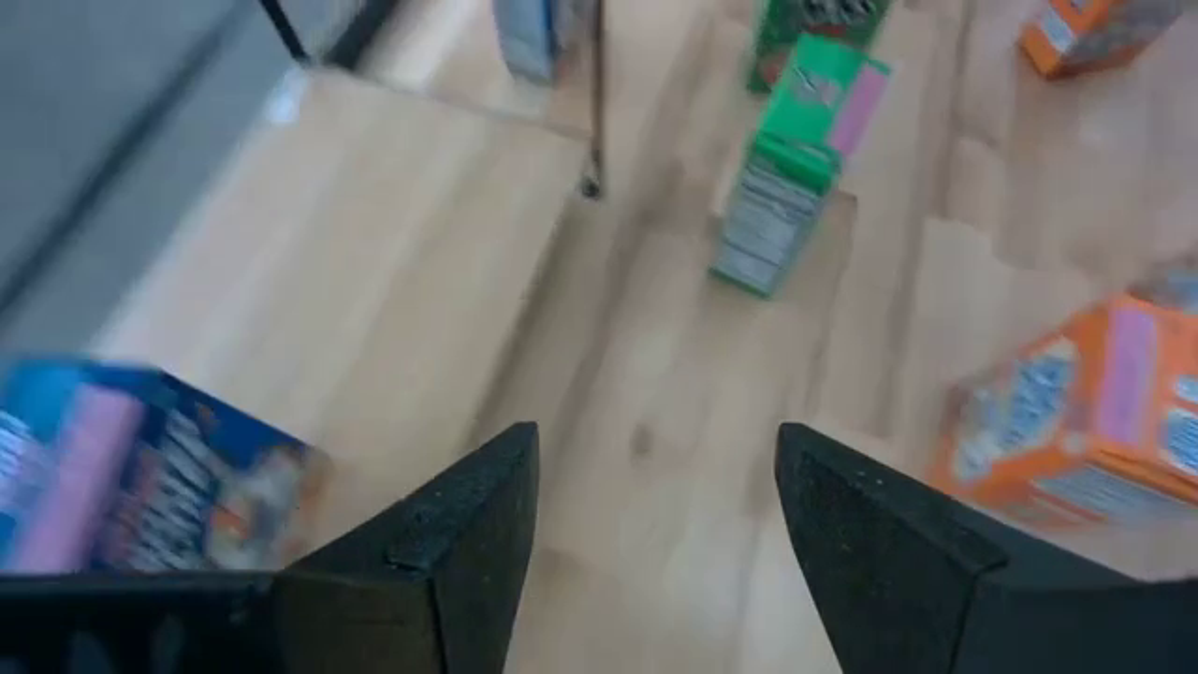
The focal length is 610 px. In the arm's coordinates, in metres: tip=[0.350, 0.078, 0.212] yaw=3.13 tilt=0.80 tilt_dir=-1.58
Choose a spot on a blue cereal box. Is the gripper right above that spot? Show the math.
Blue cereal box: at (156, 483)
Where the gripper would land: (630, 568)
Error right in the picture ≈ -0.139 m
Error up in the picture ≈ 0.008 m
Picture right, in the arm's axes = (cos(yaw), sin(yaw)) = (cos(3.13), sin(3.13)) = (-1.000, 0.012)
Picture up, in the arm's axes = (-sin(yaw), cos(yaw)) = (-0.012, -1.000)
Move = error right * picture right + error up * picture up = -0.139 * (-1.000, 0.012) + 0.008 * (-0.012, -1.000) = (0.139, -0.010) m
Goal = tip + move = (0.350, 0.078) + (0.139, -0.010) = (0.489, 0.068) m
Length of the move = sqrt(0.139^2 + (-0.010)^2) = 0.139 m
Lined up (within 0.02 m)? 0.139 >= 0.02, so no
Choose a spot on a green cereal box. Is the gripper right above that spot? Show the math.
Green cereal box: at (830, 87)
Where the gripper would land: (630, 568)
Error right in the picture ≈ 0.088 m
Error up in the picture ≈ 0.185 m
Picture right, in the arm's axes = (cos(yaw), sin(yaw)) = (cos(3.13), sin(3.13)) = (-1.000, 0.012)
Picture up, in the arm's axes = (-sin(yaw), cos(yaw)) = (-0.012, -1.000)
Move = error right * picture right + error up * picture up = 0.088 * (-1.000, 0.012) + 0.185 * (-0.012, -1.000) = (-0.090, -0.184) m
Goal = tip + move = (0.350, 0.078) + (-0.090, -0.184) = (0.260, -0.106) m
Length of the move = sqrt((-0.090)^2 + (-0.184)^2) = 0.205 m
Lined up (within 0.02 m)? 0.205 >= 0.02, so no
